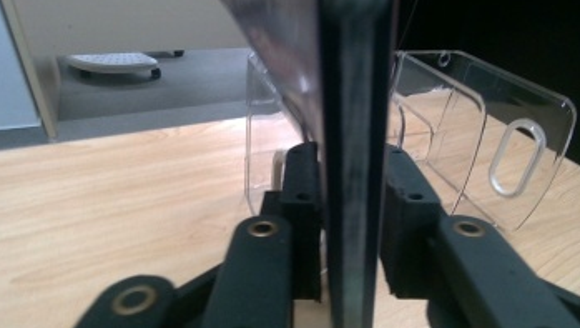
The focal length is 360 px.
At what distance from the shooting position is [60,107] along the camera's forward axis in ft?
5.295

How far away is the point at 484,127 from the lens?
0.357m

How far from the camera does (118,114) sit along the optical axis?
1.617 meters

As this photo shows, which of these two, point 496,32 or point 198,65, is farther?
point 198,65

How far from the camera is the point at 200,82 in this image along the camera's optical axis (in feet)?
6.391

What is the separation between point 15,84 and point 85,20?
0.319 metres

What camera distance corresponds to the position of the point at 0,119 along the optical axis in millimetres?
1304

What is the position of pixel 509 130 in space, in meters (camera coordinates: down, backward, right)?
(-0.032, -0.336, 0.212)

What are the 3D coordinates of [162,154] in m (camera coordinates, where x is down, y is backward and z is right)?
(-0.012, -0.413, -0.144)

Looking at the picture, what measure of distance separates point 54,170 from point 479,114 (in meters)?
0.438

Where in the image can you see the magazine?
[356, 144]

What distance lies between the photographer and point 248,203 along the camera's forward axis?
1.179 ft

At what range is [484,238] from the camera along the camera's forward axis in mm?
67

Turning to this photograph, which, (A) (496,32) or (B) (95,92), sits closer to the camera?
(A) (496,32)

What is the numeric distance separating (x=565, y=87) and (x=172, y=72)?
180.0cm

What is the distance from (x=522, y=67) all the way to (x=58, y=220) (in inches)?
56.85

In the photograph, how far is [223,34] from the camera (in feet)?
4.813

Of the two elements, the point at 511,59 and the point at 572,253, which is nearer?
the point at 572,253
